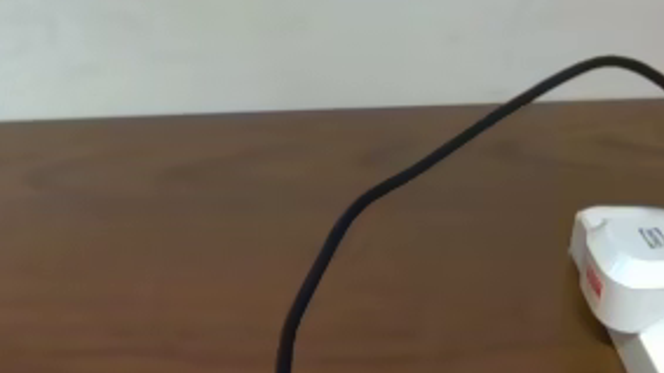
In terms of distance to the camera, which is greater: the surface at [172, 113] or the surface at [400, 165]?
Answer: the surface at [172, 113]
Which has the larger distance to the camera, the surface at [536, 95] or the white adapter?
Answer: the surface at [536, 95]
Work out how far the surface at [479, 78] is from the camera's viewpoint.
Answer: 62.0 centimeters
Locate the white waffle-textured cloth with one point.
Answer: white waffle-textured cloth not found
